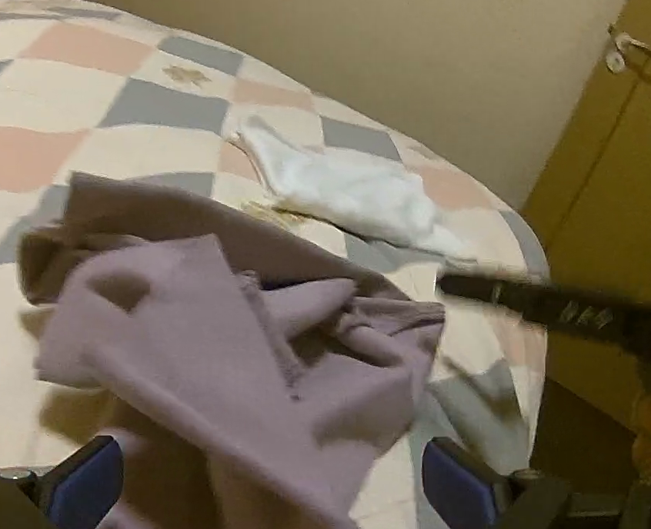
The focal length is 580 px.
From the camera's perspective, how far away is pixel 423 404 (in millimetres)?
316

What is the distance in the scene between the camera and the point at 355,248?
477 millimetres

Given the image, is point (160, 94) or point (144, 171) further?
point (160, 94)

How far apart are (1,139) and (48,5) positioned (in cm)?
67.9

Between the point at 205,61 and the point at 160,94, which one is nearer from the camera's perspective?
the point at 160,94

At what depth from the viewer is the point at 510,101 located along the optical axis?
1657 mm

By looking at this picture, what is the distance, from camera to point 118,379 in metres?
0.158

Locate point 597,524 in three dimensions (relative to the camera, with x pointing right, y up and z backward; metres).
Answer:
(0.047, -0.043, -0.082)

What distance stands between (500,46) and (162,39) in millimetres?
1187

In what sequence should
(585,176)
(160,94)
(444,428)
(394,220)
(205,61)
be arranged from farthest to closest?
(585,176)
(205,61)
(160,94)
(394,220)
(444,428)

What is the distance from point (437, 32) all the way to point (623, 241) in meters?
0.843

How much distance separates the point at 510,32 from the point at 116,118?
4.673 feet

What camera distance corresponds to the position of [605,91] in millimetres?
1418

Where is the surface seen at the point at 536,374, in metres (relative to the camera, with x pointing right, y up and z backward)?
(0.166, -0.083, -0.419)

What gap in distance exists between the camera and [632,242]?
4.988 feet

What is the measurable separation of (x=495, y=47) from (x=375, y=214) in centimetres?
135.2

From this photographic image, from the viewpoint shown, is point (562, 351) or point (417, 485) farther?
point (562, 351)

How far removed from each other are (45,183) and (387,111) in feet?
5.049

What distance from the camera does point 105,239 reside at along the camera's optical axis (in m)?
0.218

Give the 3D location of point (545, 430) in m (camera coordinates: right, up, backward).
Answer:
(0.627, -0.454, -1.470)

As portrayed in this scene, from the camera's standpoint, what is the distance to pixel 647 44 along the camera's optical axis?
132.2 centimetres

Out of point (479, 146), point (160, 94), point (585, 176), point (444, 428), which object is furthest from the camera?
point (479, 146)

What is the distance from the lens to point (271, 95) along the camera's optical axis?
2.642 feet
